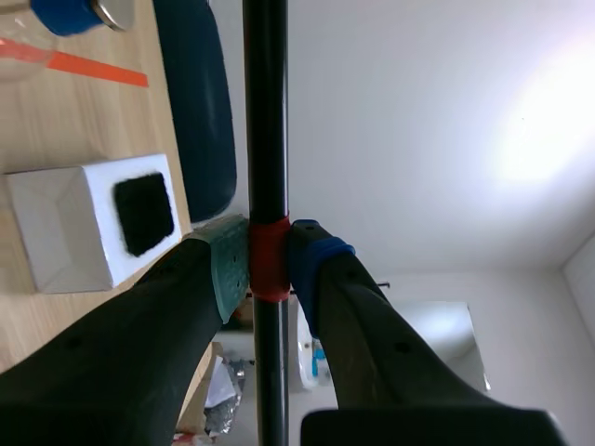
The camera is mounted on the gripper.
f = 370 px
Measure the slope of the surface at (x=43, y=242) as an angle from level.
89 deg
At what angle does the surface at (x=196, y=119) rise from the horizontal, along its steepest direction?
60 deg
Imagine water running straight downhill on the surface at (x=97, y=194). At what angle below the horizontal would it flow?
6 deg
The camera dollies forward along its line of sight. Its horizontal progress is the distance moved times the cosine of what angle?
6 deg
